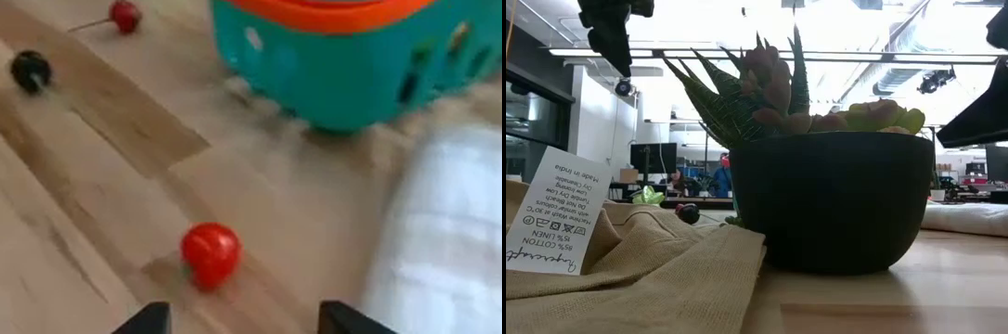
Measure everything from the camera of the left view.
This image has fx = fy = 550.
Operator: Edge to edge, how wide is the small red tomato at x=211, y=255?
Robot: approx. 2.4 centimetres
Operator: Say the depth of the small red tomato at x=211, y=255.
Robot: approx. 22.0 centimetres
